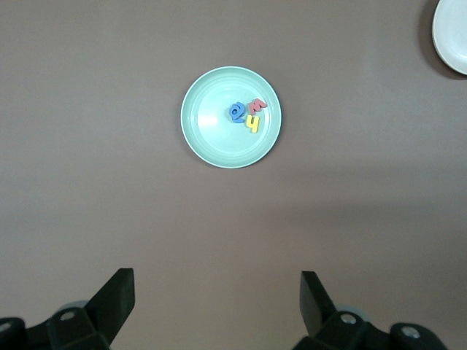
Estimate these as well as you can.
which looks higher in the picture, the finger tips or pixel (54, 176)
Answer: Pixel (54, 176) is higher in the picture.
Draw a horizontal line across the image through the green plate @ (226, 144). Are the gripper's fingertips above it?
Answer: No.
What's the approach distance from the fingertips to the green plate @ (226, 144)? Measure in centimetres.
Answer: It's 43.0 centimetres.
